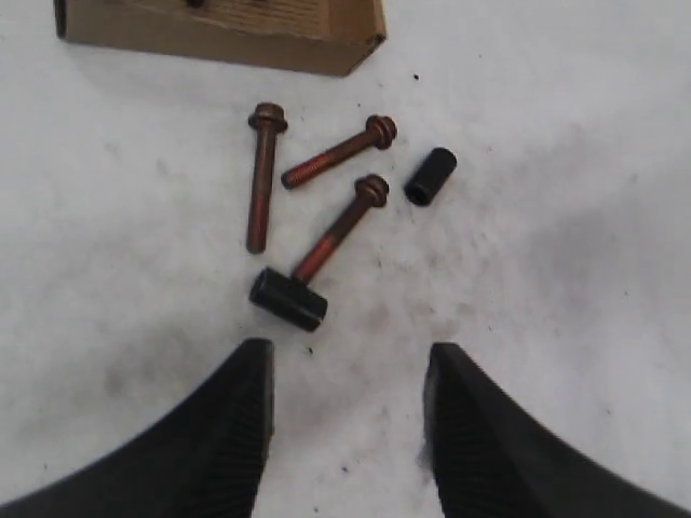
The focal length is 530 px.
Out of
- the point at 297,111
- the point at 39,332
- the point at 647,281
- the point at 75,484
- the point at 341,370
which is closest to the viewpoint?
the point at 75,484

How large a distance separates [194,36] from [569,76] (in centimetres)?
28.8

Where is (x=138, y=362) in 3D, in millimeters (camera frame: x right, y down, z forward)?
(-87, 53, 225)

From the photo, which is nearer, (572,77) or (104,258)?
(104,258)

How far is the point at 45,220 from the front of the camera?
8.74 inches

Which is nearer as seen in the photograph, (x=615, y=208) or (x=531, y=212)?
(x=531, y=212)

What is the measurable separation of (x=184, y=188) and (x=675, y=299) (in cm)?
35.7

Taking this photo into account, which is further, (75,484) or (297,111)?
(297,111)

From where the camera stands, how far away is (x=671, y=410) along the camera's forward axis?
36.4 cm

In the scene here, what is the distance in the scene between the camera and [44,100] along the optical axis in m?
0.233

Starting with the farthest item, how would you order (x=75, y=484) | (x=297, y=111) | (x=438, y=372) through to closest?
(x=297, y=111)
(x=438, y=372)
(x=75, y=484)

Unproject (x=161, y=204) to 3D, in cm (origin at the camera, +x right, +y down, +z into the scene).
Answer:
(-8.5, -1.4, 24.5)

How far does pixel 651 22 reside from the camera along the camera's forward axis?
0.481 m

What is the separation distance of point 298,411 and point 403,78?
20.6 centimetres

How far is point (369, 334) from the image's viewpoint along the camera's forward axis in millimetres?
276

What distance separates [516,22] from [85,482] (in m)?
0.410

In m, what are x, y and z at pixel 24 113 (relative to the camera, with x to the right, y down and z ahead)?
(-0.137, -0.052, 0.228)

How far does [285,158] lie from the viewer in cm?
28.0

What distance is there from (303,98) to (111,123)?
10.0 centimetres

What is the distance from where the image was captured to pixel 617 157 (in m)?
0.408

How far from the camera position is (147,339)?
228 mm

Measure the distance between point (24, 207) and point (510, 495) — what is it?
0.220 m

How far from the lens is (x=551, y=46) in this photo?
0.406 meters
